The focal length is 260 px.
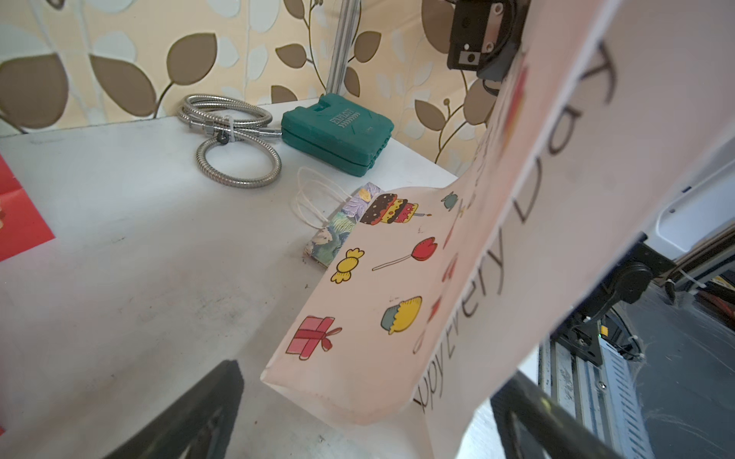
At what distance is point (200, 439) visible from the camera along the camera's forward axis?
7.7cm

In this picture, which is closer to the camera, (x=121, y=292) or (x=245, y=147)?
(x=121, y=292)

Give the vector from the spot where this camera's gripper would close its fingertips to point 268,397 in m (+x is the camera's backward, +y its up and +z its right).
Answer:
(-0.127, -0.086, -0.085)

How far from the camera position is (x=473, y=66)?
0.22m

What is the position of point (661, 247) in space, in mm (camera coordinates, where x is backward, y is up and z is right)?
(-330, -22, 380)

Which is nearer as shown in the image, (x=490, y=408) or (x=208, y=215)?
(x=490, y=408)

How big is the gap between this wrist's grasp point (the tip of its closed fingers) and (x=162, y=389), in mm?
209

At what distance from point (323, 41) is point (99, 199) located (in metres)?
0.65

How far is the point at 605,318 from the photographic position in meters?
0.42

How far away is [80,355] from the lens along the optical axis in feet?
0.67

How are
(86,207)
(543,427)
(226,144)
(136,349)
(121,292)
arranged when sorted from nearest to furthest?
(543,427) → (136,349) → (121,292) → (86,207) → (226,144)

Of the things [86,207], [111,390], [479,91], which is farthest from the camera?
[479,91]

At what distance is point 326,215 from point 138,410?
0.28 m

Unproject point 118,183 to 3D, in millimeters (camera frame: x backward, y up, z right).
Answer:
(-331, 55, -320)

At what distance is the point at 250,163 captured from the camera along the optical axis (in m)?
0.44

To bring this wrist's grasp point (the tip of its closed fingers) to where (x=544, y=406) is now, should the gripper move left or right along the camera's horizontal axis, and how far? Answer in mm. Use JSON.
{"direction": "right", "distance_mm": 49}

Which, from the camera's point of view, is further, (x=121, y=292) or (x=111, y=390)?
(x=121, y=292)

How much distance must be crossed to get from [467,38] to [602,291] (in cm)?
39.7

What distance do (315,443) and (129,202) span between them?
1.101 ft

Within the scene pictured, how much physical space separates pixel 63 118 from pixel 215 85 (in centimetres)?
24.2

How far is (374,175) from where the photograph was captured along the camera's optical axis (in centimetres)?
54.6

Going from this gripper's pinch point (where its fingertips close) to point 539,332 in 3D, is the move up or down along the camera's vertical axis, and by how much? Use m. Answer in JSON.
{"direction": "up", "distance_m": 0.029}

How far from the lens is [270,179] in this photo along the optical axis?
41.7cm

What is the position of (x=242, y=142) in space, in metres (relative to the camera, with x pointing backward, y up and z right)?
(-0.475, 0.150, -0.230)

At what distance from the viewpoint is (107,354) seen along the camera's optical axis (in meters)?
0.21

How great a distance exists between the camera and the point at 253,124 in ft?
1.54

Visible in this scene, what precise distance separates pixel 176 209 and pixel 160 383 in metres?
0.20
